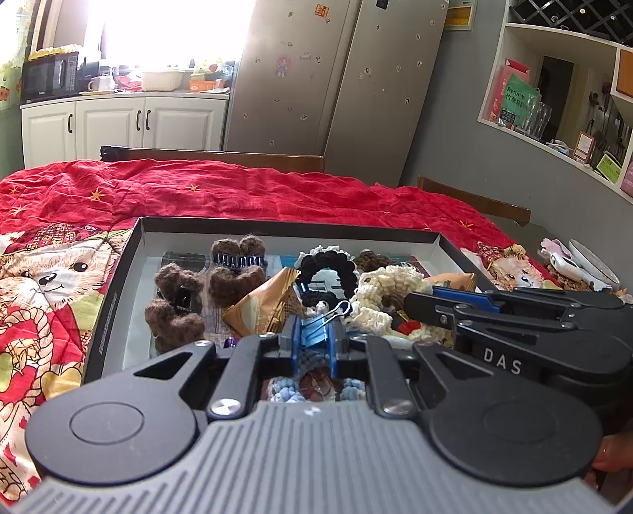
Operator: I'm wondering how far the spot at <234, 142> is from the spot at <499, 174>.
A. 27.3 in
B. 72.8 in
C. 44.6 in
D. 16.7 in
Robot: C.
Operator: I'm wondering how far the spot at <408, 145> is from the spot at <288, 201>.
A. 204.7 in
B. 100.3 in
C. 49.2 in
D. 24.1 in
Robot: C.
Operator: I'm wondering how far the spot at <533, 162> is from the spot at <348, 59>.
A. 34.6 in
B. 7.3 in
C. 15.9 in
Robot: A.
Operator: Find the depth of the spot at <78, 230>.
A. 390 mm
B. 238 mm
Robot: B.
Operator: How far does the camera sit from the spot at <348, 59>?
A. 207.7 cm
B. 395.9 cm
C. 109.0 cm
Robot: C.
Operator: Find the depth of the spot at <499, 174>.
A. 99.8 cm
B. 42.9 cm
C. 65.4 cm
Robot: A.
